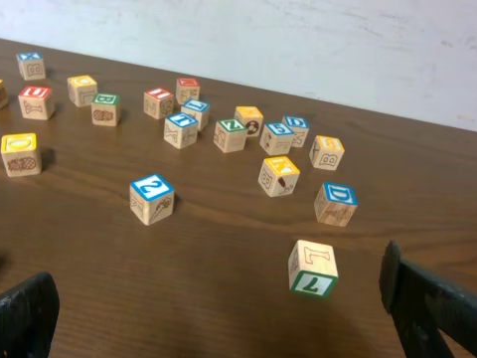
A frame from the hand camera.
> Is the gripper to the left of the pale-sided cube near (150, 189) in the image?
Options: No | Yes
No
> Is the yellow-faced cube near (280, 172) left or right of the robot hand?
Options: left | right
right
> What distance separates the yellow-faced cube near (280, 172) from the camera?
Options: 0.34 m | 0.63 m
0.34 m
> Given the gripper's current pointing direction, how far ahead of the fingertips is the pale-sided cube near (150, 189)?
Options: 0.37 m | 0.52 m | 0.26 m | 0.18 m
0.18 m
